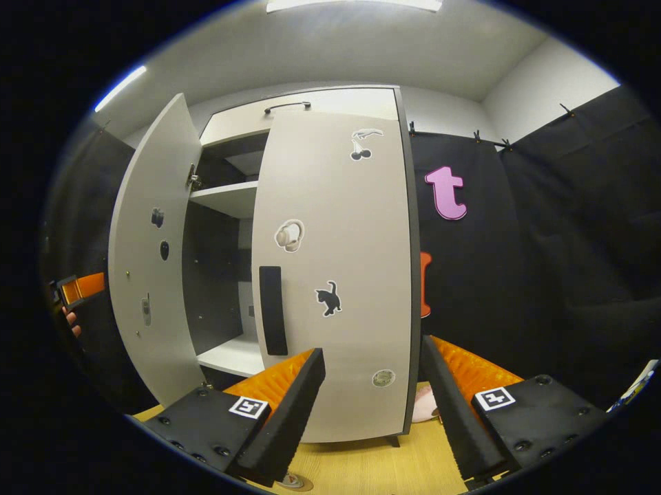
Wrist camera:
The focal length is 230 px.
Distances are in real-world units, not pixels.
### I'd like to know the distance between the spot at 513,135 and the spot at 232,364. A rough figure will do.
1962 millimetres.

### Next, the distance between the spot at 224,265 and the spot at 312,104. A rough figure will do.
573 millimetres.

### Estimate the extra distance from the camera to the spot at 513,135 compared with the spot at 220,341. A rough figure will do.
356 millimetres.

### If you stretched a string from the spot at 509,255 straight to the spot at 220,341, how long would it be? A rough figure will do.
1229 millimetres.

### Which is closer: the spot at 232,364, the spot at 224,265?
The spot at 232,364.

